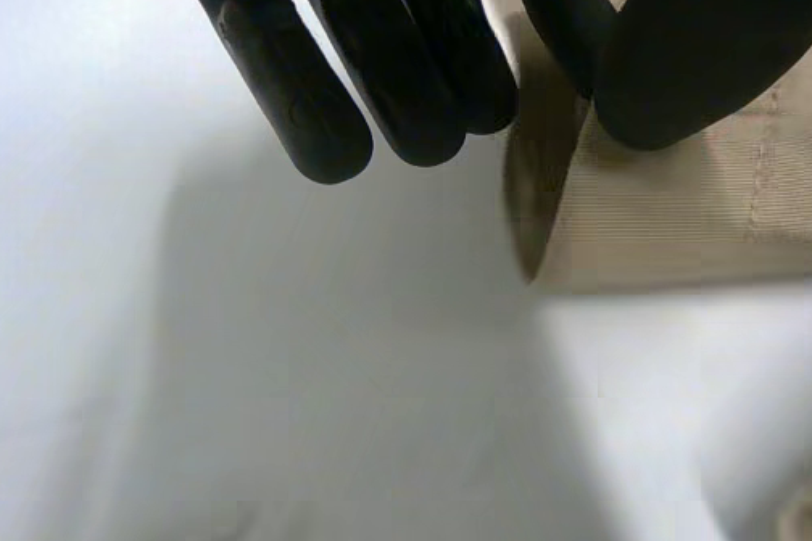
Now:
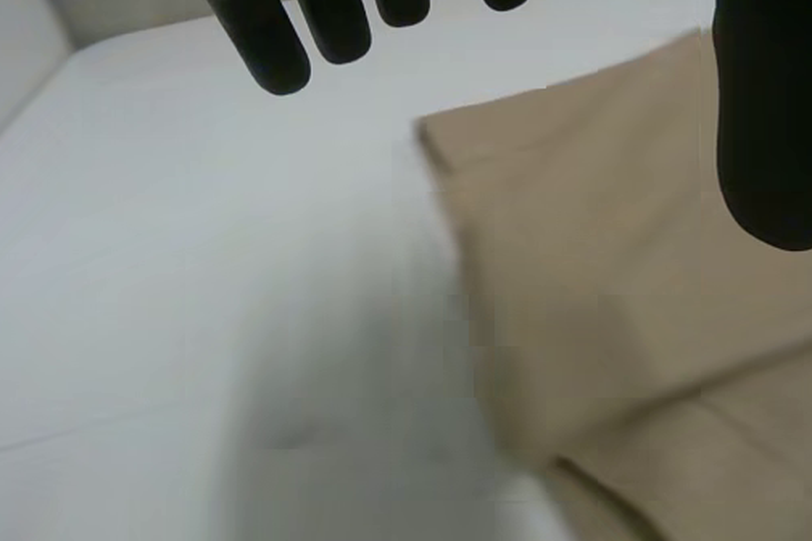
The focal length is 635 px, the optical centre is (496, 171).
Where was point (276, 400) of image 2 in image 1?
[155, 446]
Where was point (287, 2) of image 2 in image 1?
out of view
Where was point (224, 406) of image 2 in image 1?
[43, 457]
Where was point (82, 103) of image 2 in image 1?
out of view
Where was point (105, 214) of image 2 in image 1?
out of view
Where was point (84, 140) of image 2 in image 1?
out of view
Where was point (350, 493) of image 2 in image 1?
out of view
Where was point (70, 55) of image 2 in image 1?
out of view
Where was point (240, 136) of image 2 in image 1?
out of view
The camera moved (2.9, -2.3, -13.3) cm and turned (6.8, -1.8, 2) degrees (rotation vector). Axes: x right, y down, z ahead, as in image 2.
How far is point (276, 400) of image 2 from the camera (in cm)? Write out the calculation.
Match in image 1: (155, 446)
Lens distortion: small
Corrected for the turn = (155, 446) rotated by (-6.8, 1.8, -2) degrees = (172, 548)
Disparity in y = 548 - 400 = 148 px
Pixels from centre = 548 - 171 = 377 px
Depth = (focal length · move down - pixels from centre · move ahead) / disparity = (635 · (-2.3) - 377 · (-13.3)) / 148 = (-1460.5 - (-5014.1)) / 148 = 3553.6 / 148 = 24.0 cm
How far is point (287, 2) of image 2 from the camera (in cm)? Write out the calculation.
Match in image 1: out of view, so can't triangulate
Depth ≈ 69.1 cm
